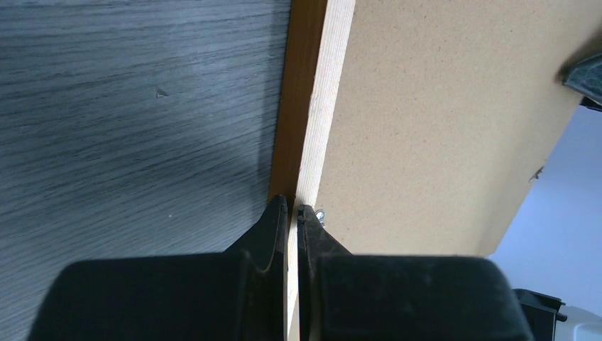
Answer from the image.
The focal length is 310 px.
Can you measure point x=266, y=165 to point x=243, y=131 (meters)?
0.024 m
Estimate the real-world distance between point x=528, y=283 and point x=157, y=276. Report lengths in meters.
0.862 m
Depth order question: does point x=157, y=276 come after point x=138, y=253 going away from the camera? True or false?
false
distance from point x=138, y=253 to point x=517, y=246 (meters)?
0.779 m
Relative to point x=226, y=17, how far back does point x=266, y=165 sit (meters)?
0.043 m
What's the camera depth reading for point x=517, y=246 (meters)?
0.668 m
